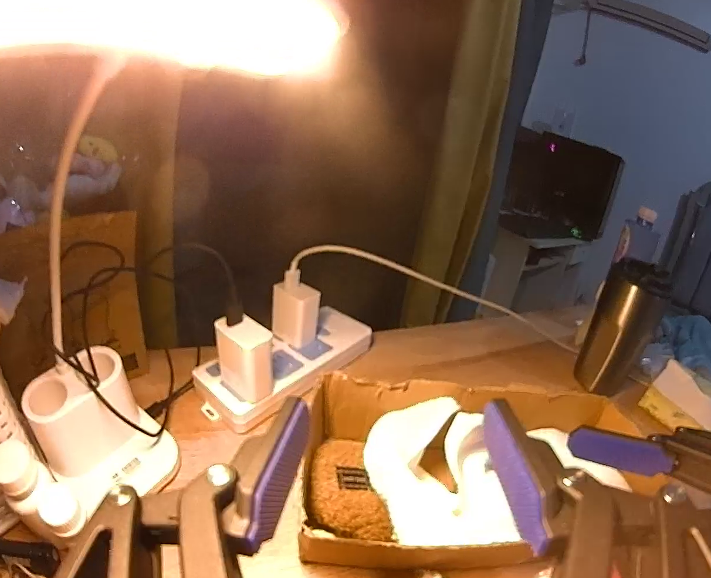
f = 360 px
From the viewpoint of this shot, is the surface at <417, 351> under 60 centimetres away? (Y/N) Y.
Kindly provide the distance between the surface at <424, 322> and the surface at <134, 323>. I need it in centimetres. 83.2 centimetres.
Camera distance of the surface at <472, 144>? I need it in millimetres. 806 millimetres.
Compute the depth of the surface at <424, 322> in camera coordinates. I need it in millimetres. 1009 millimetres.
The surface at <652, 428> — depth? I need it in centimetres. 30.3 centimetres.
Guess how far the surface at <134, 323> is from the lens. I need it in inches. 11.1 inches.
